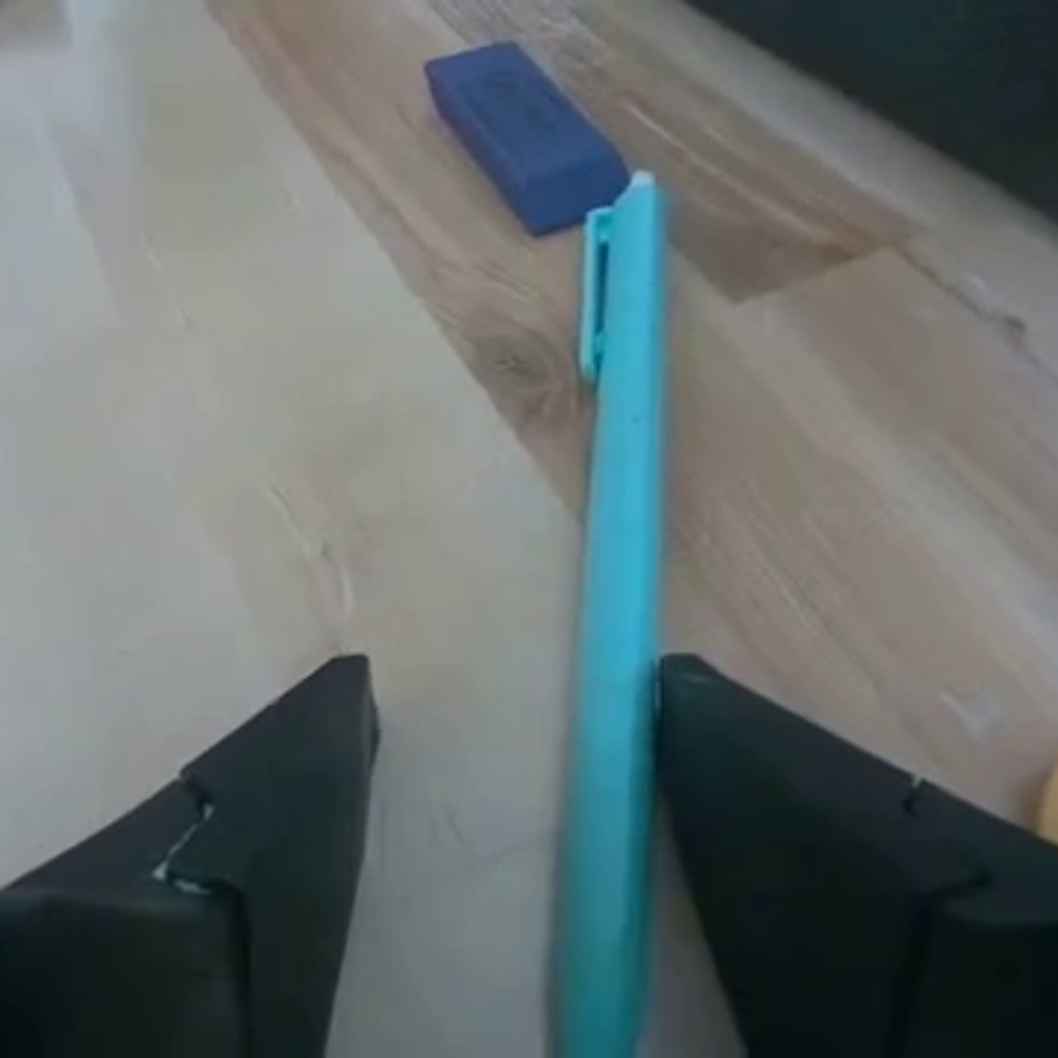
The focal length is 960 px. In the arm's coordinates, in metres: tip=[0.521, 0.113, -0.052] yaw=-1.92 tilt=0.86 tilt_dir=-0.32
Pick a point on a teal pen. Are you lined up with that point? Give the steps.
Teal pen: at (612, 559)
Spot straight below the gripper: (514, 695)
Gap right in the picture ≈ 0.006 m
Gap up in the picture ≈ -0.004 m
Picture right, in the arm's axes = (cos(yaw), sin(yaw)) = (cos(-1.92), sin(-1.92)) = (-0.342, -0.940)
Picture up, in the arm's axes = (-sin(yaw), cos(yaw)) = (0.940, -0.342)
Move = gap right × picture right + gap up × picture up = 0.006 × (-0.342, -0.940) + (-0.004) × (0.940, -0.342) = (-0.006, -0.004) m
Target = tip + move = (0.521, 0.113) + (-0.006, -0.004) = (0.515, 0.109) m
Distance to move = √((-0.006)² + (-0.004)²) = 0.007 m
Lined up (within 0.02 m)? 0.007 < 0.02, so yes
